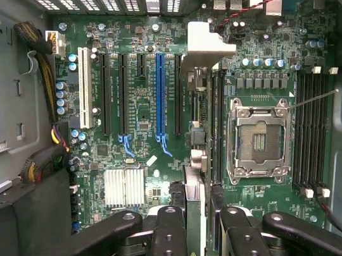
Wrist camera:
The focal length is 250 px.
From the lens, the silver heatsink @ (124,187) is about 281 mm away.
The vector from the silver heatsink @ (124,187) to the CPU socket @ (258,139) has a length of 164 mm.
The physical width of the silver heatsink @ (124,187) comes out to 44 mm.
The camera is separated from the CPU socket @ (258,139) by 290 mm.
